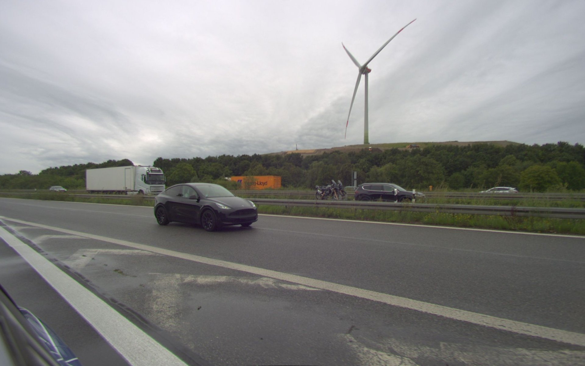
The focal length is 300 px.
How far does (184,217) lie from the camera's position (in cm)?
1106

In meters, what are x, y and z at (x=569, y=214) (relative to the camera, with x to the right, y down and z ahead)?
(8.66, 0.98, 9.37)

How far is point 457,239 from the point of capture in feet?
26.5

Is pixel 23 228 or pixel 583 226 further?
pixel 23 228

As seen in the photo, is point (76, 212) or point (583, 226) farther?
point (76, 212)

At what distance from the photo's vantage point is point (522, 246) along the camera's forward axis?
694cm

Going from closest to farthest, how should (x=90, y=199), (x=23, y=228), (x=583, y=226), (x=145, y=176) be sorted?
(x=583, y=226), (x=23, y=228), (x=90, y=199), (x=145, y=176)

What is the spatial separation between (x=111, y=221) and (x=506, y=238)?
13.9 metres

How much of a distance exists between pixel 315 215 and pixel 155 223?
269 inches

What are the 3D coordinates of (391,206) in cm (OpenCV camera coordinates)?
(429, 98, 1260)

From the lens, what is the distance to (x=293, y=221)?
40.1ft

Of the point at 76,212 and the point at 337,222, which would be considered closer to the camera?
the point at 337,222

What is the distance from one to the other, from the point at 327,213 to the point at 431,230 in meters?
5.23

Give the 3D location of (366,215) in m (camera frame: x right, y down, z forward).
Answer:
(3.35, 1.40, 13.01)

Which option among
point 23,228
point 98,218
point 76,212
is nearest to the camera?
point 23,228

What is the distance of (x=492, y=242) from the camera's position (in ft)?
24.1

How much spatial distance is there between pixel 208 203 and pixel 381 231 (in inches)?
248

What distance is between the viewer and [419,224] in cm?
1110

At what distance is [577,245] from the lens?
703cm

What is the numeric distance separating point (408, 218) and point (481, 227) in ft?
8.27

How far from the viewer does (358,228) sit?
10.1 metres

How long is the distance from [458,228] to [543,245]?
2771 millimetres

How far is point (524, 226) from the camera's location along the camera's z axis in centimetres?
980
